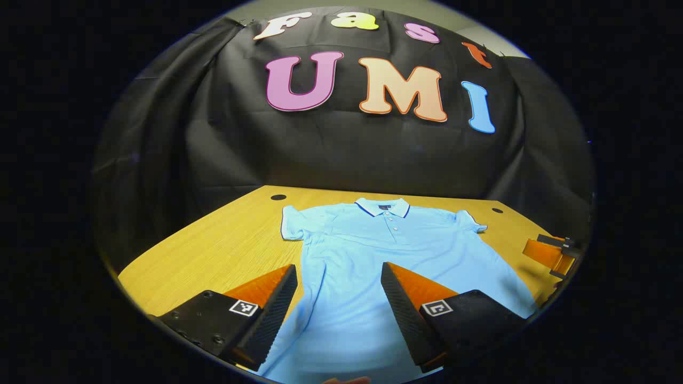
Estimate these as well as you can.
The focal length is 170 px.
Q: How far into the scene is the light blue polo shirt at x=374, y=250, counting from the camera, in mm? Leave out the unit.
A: 287
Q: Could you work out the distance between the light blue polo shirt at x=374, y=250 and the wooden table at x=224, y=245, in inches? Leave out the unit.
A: 11.2
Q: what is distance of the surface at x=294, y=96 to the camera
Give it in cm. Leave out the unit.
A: 50.5
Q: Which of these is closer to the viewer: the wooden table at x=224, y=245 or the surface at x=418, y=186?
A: wooden table at x=224, y=245
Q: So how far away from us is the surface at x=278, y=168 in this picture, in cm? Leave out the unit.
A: 62.2
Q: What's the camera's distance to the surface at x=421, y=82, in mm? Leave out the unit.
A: 442
